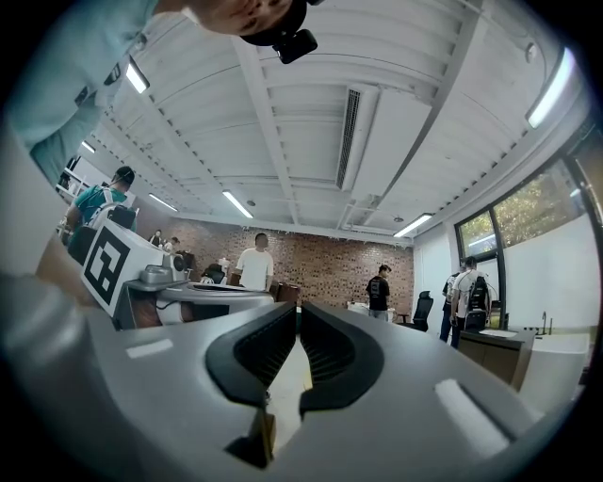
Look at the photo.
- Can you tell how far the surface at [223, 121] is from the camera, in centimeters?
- 150 cm
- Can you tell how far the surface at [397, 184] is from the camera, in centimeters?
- 184 cm
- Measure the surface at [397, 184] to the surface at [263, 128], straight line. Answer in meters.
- 1.99 m
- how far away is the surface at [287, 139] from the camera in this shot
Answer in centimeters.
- 174 cm
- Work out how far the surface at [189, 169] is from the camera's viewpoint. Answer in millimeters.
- 2567 mm
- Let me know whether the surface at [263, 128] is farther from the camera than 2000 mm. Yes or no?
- No
